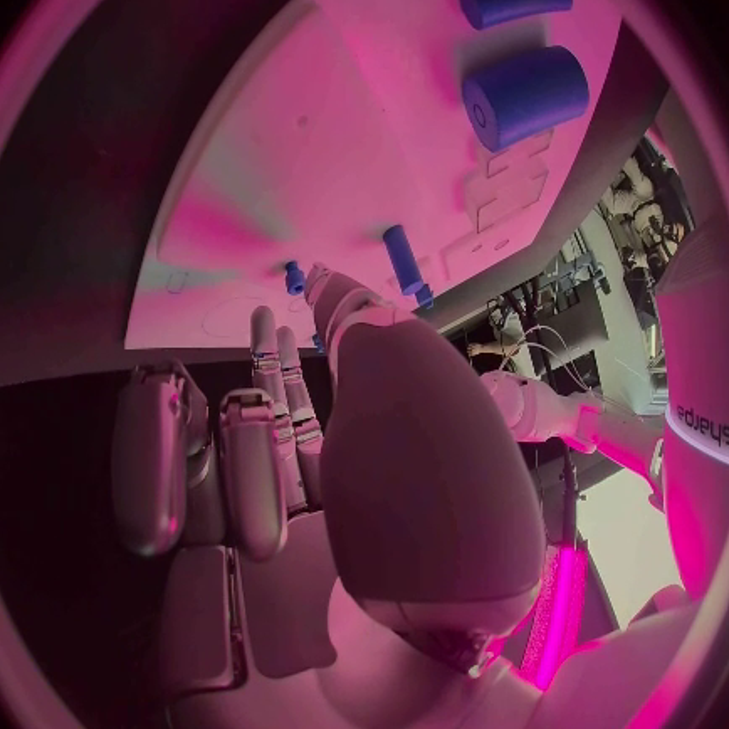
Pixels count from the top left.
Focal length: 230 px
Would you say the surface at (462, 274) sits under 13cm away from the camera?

nope

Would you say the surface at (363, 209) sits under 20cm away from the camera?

yep

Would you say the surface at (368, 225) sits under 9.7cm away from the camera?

nope

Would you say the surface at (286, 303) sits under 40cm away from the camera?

yep

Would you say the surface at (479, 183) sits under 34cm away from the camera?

yep

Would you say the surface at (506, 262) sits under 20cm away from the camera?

nope

